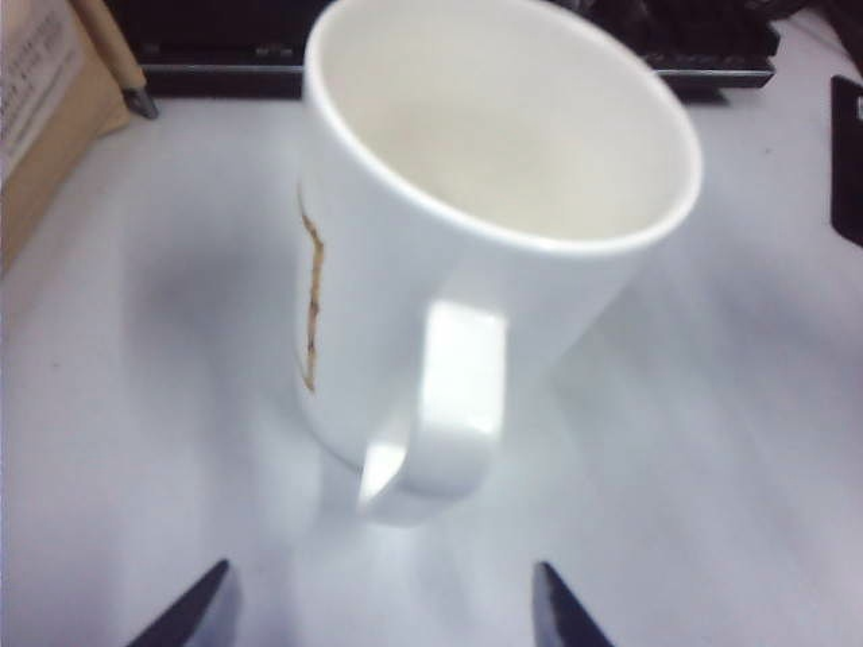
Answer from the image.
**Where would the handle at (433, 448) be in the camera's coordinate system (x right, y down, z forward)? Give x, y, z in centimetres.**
[-0.2, 2.2, 10.7]

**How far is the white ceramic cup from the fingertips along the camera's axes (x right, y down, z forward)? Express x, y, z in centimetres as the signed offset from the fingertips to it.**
[2.5, -8.3, 7.3]

